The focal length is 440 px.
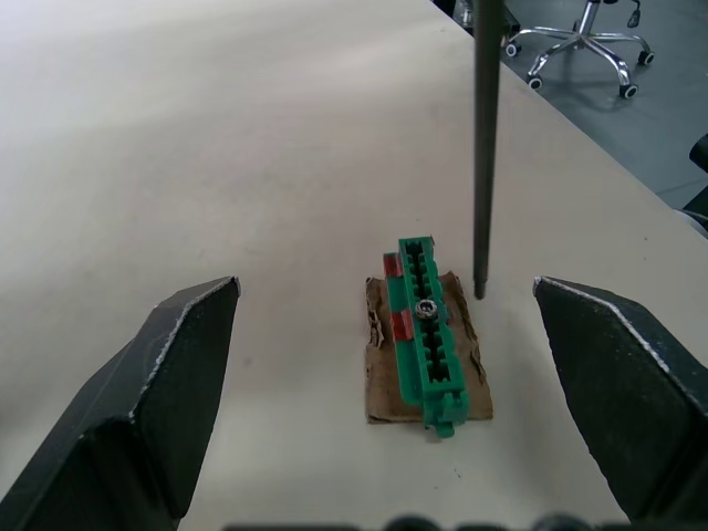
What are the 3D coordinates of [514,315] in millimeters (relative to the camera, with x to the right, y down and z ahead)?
(43, 14, 116)

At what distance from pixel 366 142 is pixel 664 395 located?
0.460 feet

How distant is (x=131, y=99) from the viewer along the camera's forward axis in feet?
0.715

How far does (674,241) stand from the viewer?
12.9 cm

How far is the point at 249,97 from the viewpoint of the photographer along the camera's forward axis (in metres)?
0.210

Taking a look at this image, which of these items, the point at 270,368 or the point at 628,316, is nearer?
the point at 628,316

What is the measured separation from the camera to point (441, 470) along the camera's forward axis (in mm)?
92

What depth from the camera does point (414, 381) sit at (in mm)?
97

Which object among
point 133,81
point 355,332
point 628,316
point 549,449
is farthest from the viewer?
point 133,81

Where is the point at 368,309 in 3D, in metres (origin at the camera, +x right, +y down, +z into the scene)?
(0.005, 0.013, 0.120)

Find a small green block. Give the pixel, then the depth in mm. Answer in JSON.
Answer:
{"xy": [427, 332], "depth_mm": 103}

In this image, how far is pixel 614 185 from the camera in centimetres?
15.0

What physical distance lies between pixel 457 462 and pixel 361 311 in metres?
0.046

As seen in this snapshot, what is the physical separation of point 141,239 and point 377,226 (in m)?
0.080

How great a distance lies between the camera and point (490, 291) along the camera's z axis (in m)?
0.122

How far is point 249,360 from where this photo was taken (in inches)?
4.44

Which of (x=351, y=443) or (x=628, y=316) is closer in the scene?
(x=628, y=316)

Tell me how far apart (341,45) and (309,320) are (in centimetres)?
18.6
